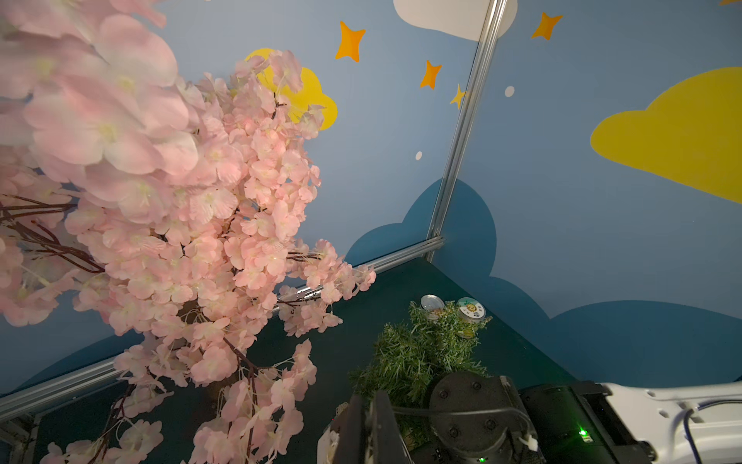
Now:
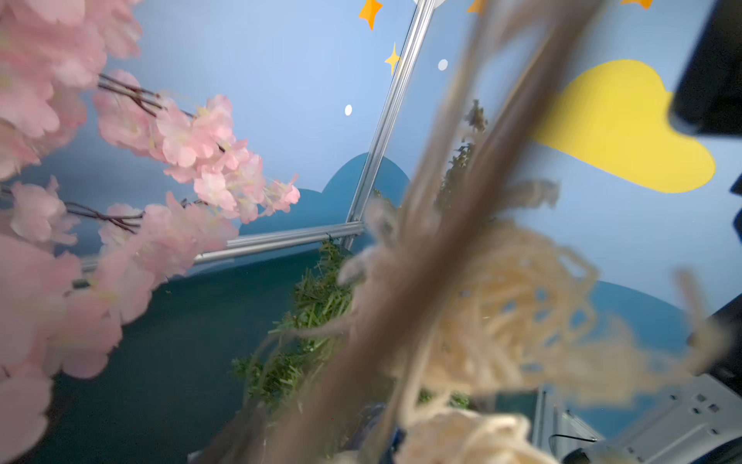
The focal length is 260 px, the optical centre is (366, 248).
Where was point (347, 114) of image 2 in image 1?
[417, 159]
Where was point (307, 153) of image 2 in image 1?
[387, 198]
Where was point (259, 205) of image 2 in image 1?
[352, 289]
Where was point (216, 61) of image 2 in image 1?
[322, 169]
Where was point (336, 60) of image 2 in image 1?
[404, 125]
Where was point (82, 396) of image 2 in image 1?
hidden
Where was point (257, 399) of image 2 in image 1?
[359, 399]
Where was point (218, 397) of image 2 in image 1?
[340, 384]
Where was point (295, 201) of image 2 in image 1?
[373, 279]
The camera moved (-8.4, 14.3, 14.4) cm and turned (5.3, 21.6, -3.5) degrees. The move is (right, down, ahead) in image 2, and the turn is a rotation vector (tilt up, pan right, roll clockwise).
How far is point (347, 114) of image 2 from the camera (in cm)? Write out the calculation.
Match in image 1: (417, 159)
Lens distortion: small, but non-square pixels can throw off triangulation
Estimated depth: about 67.4 cm
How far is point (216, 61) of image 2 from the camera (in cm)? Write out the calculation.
Match in image 1: (322, 169)
Lens distortion: small, but non-square pixels can throw off triangulation
Estimated depth: about 41.5 cm
